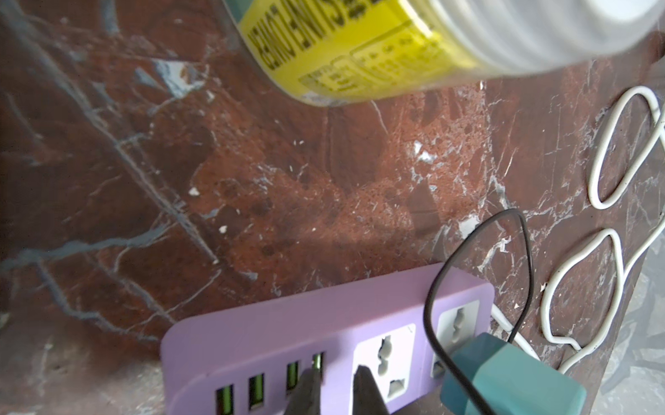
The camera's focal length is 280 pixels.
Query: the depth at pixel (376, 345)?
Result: 10.9 centimeters
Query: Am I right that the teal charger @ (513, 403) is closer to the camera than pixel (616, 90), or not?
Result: yes
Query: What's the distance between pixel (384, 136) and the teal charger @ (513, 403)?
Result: 11.5 centimeters
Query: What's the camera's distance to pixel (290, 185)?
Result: 11.3 centimeters
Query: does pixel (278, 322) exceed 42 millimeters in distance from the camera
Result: yes
